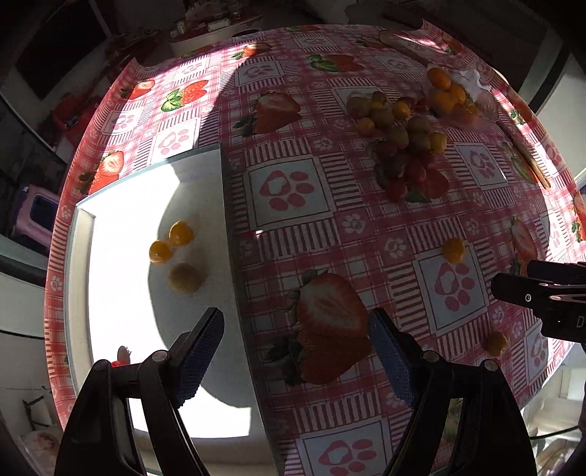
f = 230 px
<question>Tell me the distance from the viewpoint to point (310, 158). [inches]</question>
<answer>Roughly 8.2 in from the viewpoint.</answer>
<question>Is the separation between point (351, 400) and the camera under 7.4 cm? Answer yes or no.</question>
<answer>No</answer>
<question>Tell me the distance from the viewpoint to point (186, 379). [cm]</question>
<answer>About 6.6 cm from the camera.</answer>
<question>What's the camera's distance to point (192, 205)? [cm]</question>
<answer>The camera is 19.6 cm from point (192, 205).</answer>
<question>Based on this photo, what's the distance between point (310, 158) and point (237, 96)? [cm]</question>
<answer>Approximately 16.1 cm.</answer>
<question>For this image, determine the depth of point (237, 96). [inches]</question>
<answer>10.0 in or so.</answer>
